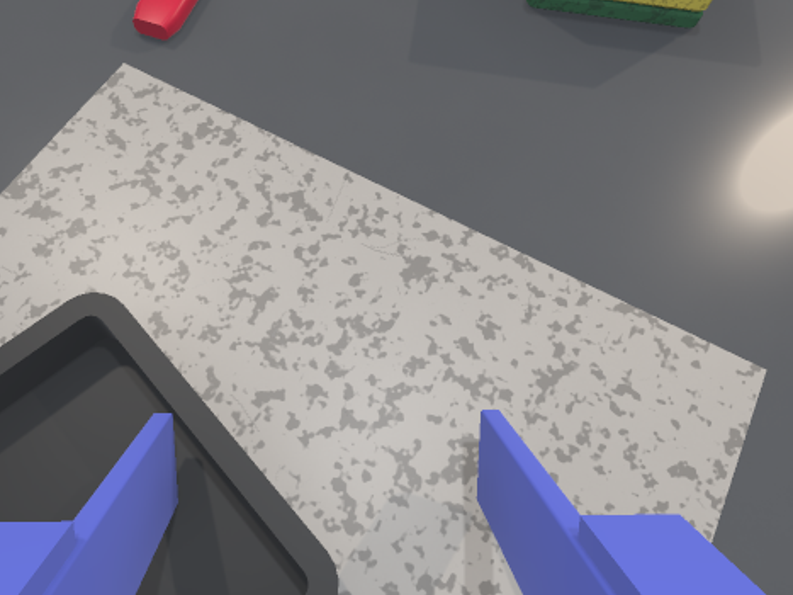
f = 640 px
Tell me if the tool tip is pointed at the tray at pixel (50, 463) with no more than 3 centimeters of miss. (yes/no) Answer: no
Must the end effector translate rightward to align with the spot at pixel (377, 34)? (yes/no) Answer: yes
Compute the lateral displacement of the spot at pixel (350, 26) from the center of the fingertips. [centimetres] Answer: right: 0.9 centimeters
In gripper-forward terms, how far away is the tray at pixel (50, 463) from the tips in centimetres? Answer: approx. 0.5 centimeters
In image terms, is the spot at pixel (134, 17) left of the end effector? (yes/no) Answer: yes
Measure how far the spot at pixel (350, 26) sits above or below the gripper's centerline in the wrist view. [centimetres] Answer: up: 11.6 centimeters
